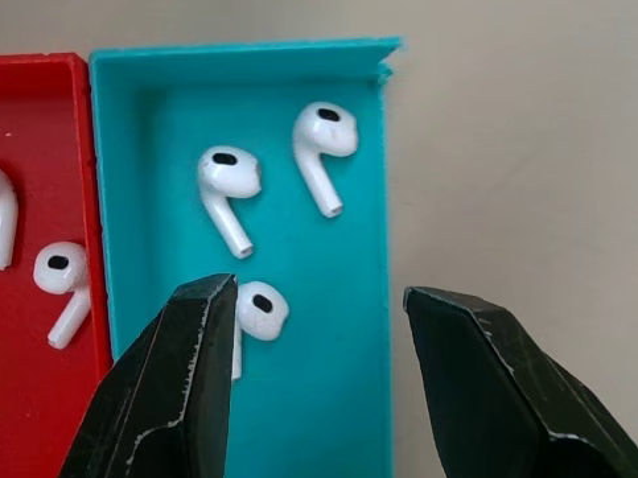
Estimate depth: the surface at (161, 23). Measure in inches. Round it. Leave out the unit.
6
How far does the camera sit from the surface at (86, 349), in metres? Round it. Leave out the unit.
0.16
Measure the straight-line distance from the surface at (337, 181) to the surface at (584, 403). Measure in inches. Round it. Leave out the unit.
4
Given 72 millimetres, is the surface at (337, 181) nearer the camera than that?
No
